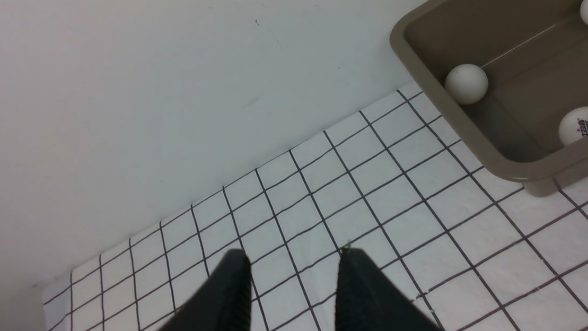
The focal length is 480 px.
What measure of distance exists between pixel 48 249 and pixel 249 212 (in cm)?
26.5

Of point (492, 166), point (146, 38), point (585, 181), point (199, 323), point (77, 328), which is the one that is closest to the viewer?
point (199, 323)

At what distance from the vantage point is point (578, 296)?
0.361 meters

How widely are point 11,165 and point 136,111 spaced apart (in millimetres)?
144

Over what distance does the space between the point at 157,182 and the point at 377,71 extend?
287mm

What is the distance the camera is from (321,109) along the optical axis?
555 mm

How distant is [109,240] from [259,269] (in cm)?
23.3

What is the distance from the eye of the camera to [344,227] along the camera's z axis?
1.586ft

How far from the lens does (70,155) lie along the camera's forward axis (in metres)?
0.509

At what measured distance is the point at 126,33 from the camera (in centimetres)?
43.2

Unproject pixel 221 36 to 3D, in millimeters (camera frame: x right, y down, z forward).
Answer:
(-70, -124, 459)

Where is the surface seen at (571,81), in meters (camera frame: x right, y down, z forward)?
(0.264, -0.080, 0.464)

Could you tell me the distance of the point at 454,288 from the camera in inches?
15.85

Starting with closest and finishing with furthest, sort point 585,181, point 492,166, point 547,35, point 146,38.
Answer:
point 492,166
point 585,181
point 146,38
point 547,35

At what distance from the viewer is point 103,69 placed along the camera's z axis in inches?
17.75

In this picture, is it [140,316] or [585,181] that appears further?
[140,316]

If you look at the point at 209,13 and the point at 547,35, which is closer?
the point at 209,13

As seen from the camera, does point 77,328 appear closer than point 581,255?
No

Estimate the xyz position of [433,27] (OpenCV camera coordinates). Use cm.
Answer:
(13.8, -13.7, 48.0)

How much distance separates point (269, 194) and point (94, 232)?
0.232 meters

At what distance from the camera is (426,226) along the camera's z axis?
0.445m

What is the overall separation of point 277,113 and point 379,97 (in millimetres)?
123

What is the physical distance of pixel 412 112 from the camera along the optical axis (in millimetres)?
527
